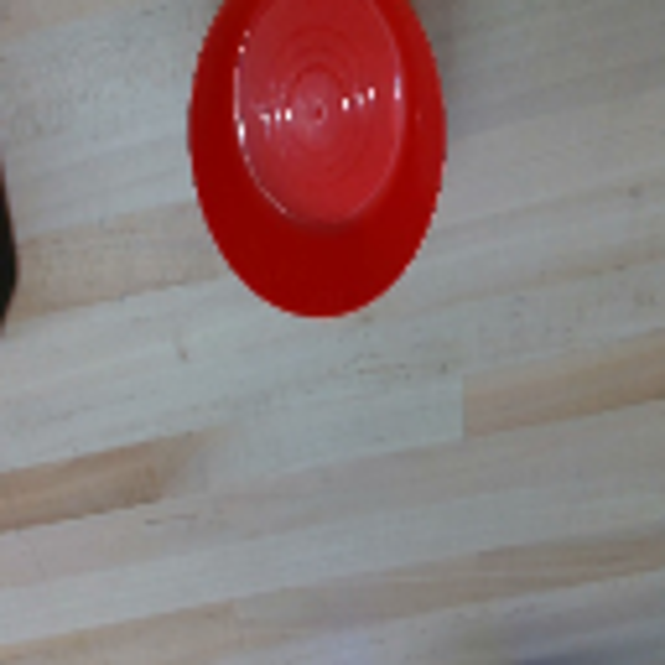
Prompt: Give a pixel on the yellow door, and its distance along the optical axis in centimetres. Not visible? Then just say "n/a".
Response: n/a

